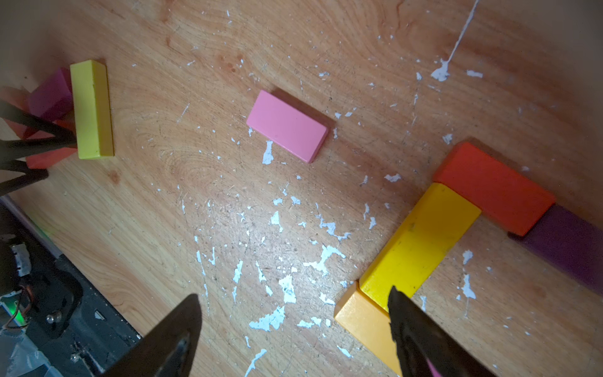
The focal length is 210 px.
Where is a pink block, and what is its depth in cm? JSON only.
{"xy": [286, 125], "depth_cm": 16.2}
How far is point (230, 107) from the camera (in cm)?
19.0
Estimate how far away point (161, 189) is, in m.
0.211
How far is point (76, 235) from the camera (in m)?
0.242
